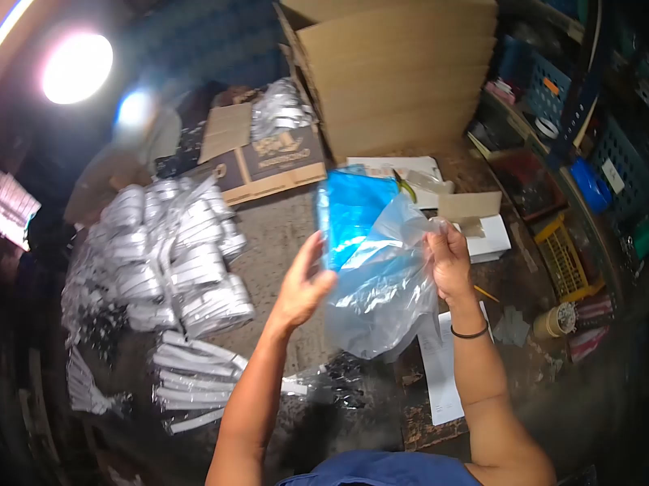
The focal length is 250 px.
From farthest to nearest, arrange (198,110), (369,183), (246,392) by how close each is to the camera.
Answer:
1. (198,110)
2. (369,183)
3. (246,392)

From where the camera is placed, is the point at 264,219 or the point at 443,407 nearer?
the point at 443,407

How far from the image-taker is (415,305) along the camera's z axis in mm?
327

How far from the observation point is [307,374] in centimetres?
58.1

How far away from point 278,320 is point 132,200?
2.126ft

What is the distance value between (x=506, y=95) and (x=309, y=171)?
0.713 metres

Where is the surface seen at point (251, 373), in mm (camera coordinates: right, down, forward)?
(-106, 190, 318)

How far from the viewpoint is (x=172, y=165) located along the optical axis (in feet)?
3.317

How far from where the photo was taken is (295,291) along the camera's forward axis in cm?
34.7

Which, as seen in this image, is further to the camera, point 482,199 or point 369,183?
point 369,183

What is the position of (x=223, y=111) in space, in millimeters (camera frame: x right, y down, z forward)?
(-381, -502, 792)

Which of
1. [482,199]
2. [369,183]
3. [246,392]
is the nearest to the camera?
[246,392]

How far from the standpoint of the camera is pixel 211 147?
2.321 ft

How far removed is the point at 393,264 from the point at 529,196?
975mm

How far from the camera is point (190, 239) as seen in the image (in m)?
0.664

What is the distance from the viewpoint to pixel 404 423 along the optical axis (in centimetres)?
48.2

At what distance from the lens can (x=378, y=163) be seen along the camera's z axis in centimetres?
84.6

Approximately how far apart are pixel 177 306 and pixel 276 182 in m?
0.479

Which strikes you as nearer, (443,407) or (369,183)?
(443,407)

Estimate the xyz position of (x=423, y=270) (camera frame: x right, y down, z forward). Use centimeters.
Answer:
(13.6, 3.8, 32.2)

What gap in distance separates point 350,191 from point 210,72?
1.294 metres

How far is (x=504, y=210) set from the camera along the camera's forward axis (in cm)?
70.1

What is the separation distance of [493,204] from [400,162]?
370mm
